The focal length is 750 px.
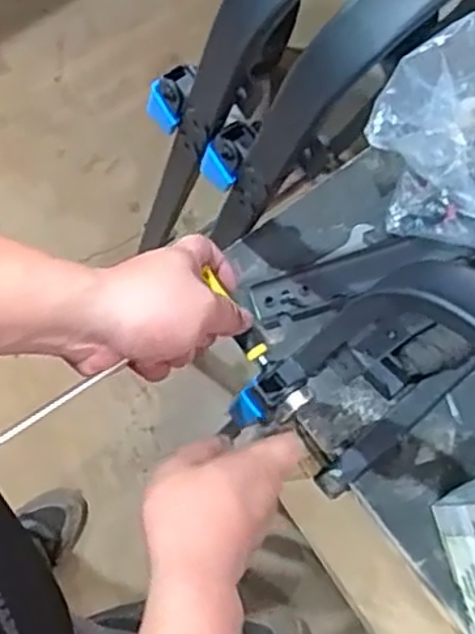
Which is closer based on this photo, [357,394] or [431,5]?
[431,5]

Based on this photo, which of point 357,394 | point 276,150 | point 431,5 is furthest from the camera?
point 357,394

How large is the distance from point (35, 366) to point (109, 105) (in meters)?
0.58

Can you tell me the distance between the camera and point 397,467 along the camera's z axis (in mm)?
632

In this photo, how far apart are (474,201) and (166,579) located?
39.2 cm

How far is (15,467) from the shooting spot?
4.400 feet

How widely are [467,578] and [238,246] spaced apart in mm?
328

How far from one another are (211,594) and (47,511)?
3.012 ft

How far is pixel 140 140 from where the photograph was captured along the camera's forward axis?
5.008 feet

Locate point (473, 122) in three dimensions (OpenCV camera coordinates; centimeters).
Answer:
(21.7, -18.0, 73.2)

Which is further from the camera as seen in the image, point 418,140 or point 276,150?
point 418,140

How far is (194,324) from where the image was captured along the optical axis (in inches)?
17.30

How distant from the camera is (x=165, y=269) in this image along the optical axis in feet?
1.48

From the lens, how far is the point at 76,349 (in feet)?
1.42

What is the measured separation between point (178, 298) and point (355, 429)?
0.26 m

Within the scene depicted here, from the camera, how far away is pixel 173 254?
467mm

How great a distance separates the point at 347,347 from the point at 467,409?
257mm

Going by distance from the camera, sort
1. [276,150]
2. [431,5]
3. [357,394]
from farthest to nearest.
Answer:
1. [357,394]
2. [276,150]
3. [431,5]

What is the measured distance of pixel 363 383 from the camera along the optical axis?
64.9 cm

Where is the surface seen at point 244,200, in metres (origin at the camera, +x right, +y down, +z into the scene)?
(0.003, -0.090, 0.594)

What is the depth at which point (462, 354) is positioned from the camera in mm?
641

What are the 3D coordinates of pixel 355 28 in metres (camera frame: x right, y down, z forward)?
(0.057, -0.142, 0.384)
